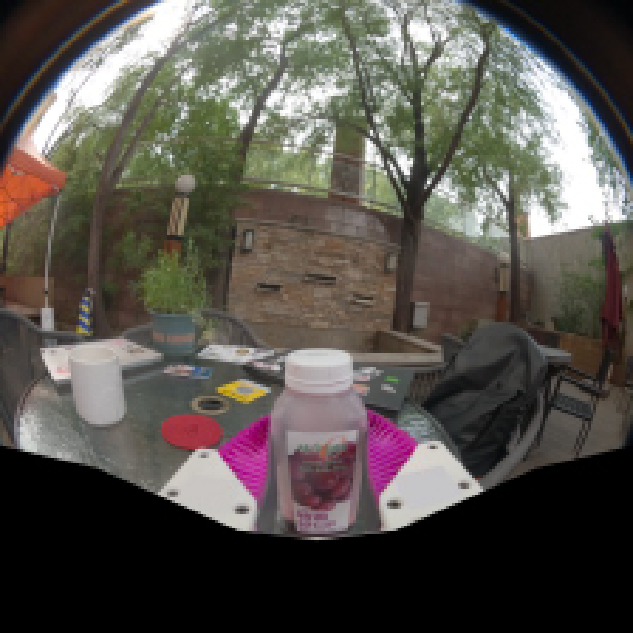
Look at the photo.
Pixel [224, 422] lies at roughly thirty-two centimetres from the camera.
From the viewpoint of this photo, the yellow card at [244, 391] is forty-four centimetres away.
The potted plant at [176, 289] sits fifty-six centimetres from the camera.
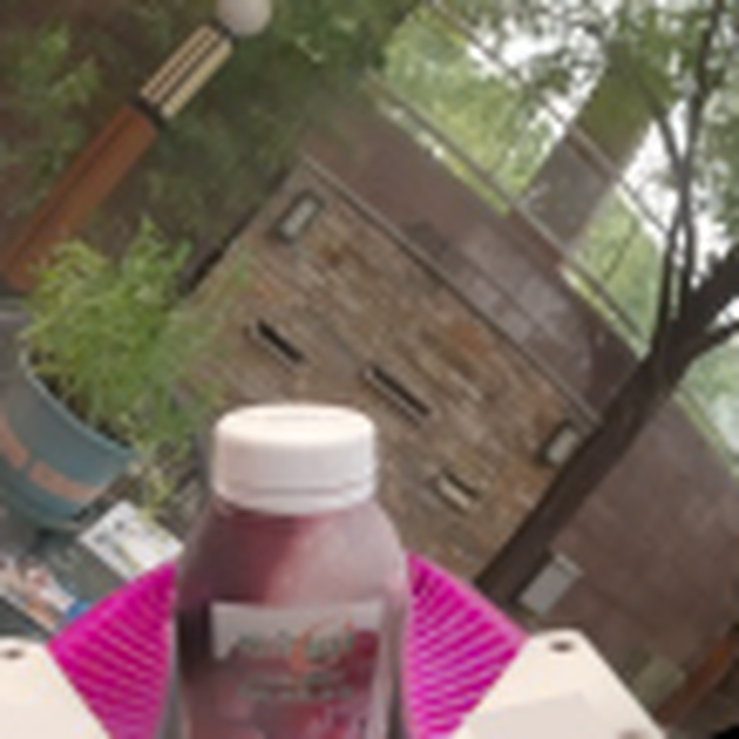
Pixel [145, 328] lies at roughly fifty centimetres from the camera.
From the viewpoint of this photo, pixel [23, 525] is forty-six centimetres away.
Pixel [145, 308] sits fifty centimetres from the camera.
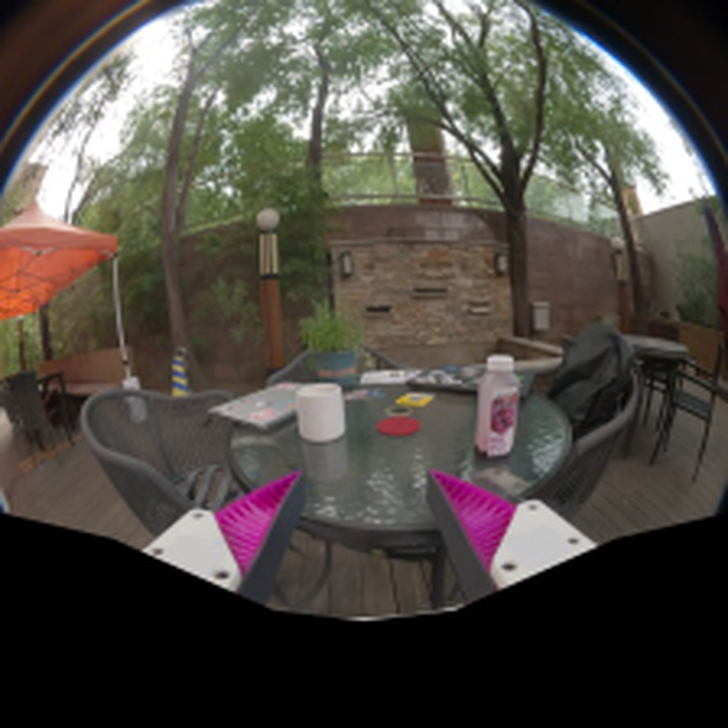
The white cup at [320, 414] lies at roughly fifty-two centimetres from the camera.
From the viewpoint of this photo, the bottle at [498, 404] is forty centimetres away.
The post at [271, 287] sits two hundred seventy centimetres from the camera.
